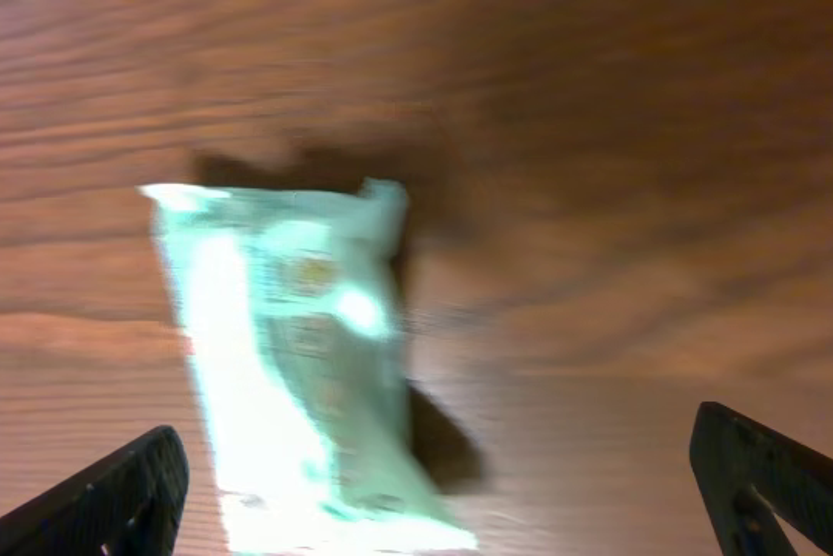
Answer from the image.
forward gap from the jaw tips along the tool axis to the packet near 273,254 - 0.068 meters
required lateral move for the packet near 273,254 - Left
